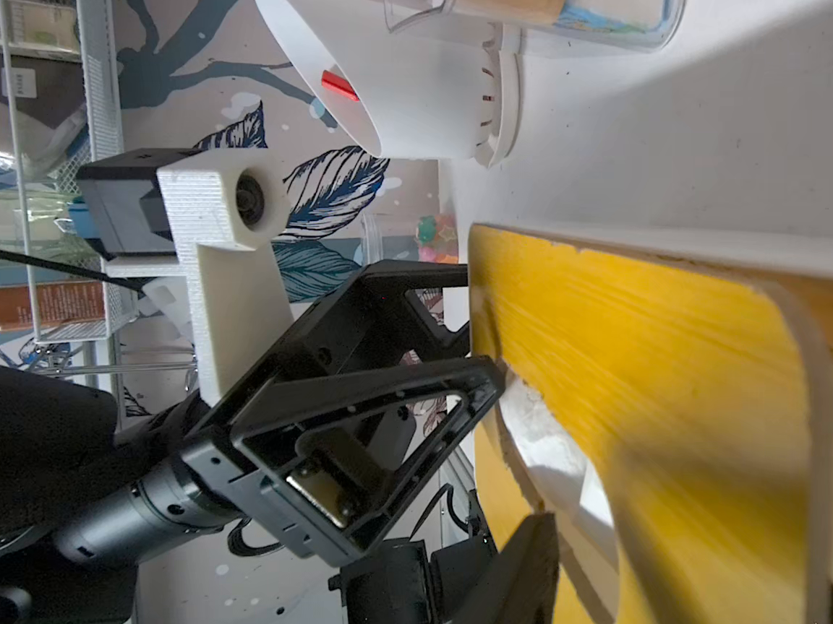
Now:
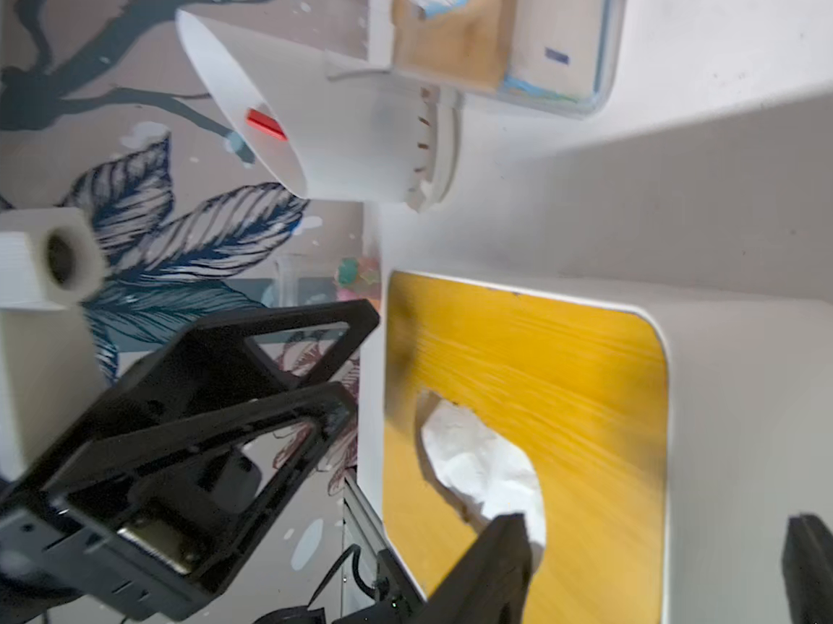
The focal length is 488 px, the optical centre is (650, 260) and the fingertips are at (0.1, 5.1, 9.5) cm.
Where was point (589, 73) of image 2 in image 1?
out of view
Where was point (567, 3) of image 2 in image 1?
out of view
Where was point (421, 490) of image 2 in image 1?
[502, 471]
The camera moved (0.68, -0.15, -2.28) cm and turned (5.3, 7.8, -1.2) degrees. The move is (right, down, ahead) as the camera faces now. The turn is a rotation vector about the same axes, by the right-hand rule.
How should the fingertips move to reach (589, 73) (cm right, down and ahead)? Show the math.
In image 1: out of view, so can't triangulate
Depth by eye ≈ 26.4 cm
Right of the camera ≈ -3.3 cm
Down from the camera ≈ -9.5 cm
From the fingertips = (right, down, depth) - fingertips = (-3.3, -9.5, 26.4) - (0.1, 5.1, 9.5) = (-3.4, -14.6, 16.9) cm
Is that point where the fingertips would close? no
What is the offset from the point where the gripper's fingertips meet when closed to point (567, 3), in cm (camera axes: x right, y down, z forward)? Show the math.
In image 1: out of view, so can't triangulate
Depth by eye ≈ 24.4 cm
Right of the camera ≈ -4.2 cm
Down from the camera ≈ -12.0 cm
From the fingertips = (right, down, depth) - fingertips = (-4.2, -12.0, 24.4) - (0.1, 5.1, 9.5) = (-4.3, -17.1, 14.9) cm
Is that point where the fingertips would close? no
